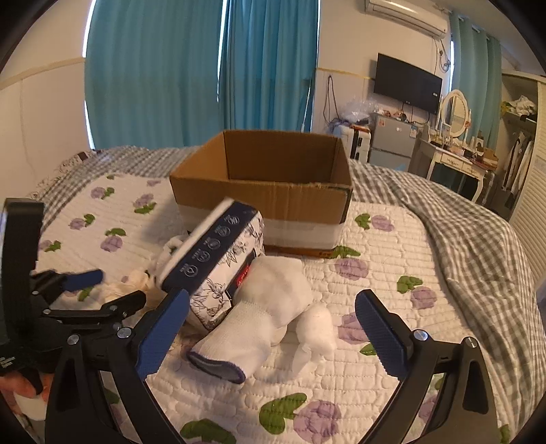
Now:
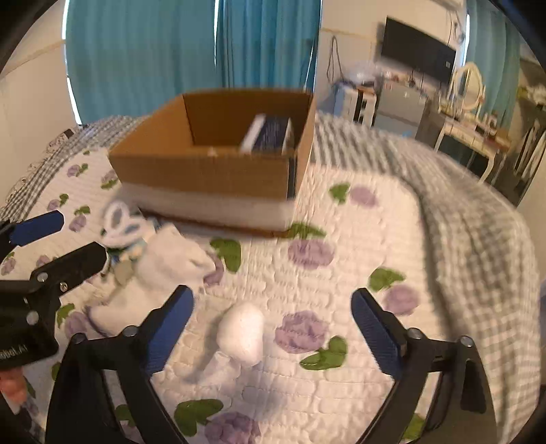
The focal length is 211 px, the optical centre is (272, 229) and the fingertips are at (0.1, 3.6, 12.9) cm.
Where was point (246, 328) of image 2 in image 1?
[323, 321]
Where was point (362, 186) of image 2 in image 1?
[379, 215]
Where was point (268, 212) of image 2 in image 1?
[323, 235]
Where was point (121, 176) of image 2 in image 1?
[179, 198]
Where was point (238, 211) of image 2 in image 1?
[296, 234]
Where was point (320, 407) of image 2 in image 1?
[383, 384]
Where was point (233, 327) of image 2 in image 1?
[314, 321]
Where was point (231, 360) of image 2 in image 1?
[312, 353]
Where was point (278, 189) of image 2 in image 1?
[335, 215]
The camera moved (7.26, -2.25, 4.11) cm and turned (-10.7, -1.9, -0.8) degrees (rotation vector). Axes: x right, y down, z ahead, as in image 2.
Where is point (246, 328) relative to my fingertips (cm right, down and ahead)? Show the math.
Same point in image 1: (323, 321)
Lens distortion: too large to triangulate
Estimated depth ≈ 14.8 cm
Right of the camera ≈ -2.0 cm
Down from the camera ≈ 7.6 cm
Offset = (right, down, depth) − fingertips = (-2.0, 7.6, 14.8) − (0.1, 3.6, 12.9) = (-2.1, 4.0, 1.9) cm
Between the fingers? no
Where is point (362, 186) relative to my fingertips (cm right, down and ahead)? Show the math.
Same point in image 1: (379, 215)
Lens distortion: too large to triangulate
Estimated depth ≈ 29.3 cm
Right of the camera ≈ 13.5 cm
Down from the camera ≈ -6.4 cm
Offset = (right, down, depth) − fingertips = (13.5, -6.4, 29.3) − (0.1, 3.6, 12.9) = (13.4, -10.0, 16.4) cm
Between the fingers? no
